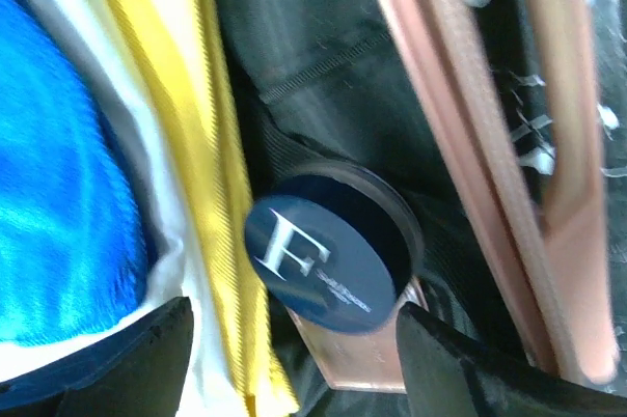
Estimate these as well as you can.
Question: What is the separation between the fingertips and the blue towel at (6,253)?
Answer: around 4.4 in

